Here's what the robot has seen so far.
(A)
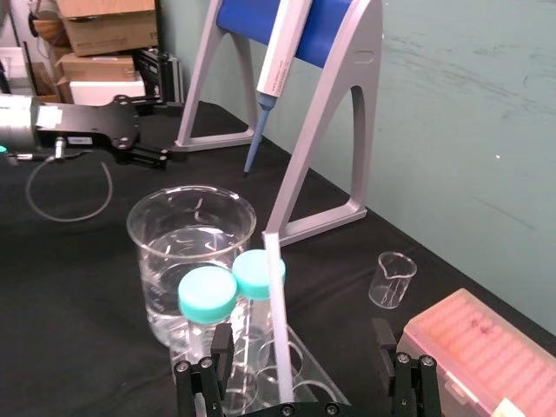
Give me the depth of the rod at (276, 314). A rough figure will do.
6 inches

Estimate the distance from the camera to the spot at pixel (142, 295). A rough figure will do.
13 inches

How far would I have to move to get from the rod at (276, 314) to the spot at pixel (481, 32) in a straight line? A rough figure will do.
25 inches

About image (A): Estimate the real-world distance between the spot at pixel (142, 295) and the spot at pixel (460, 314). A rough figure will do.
12 inches

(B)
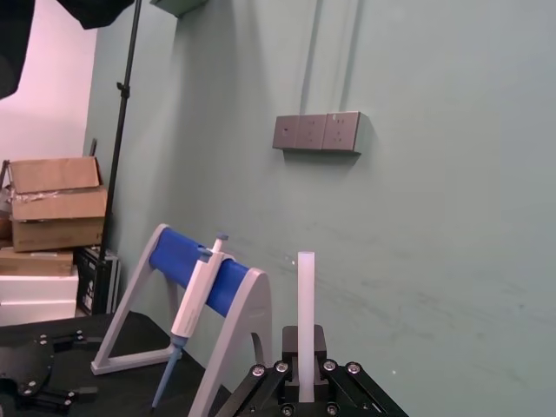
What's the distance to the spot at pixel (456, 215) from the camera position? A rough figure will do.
24 inches

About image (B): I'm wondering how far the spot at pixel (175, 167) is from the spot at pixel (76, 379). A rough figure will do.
37 inches

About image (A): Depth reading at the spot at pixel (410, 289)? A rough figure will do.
15 inches

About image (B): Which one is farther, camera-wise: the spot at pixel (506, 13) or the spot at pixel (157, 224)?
the spot at pixel (157, 224)

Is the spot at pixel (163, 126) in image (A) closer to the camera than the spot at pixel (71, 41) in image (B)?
yes

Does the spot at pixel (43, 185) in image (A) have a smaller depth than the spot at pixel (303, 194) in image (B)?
yes

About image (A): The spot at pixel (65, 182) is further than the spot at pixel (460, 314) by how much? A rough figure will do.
7 inches

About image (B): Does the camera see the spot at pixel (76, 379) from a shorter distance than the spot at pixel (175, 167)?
yes

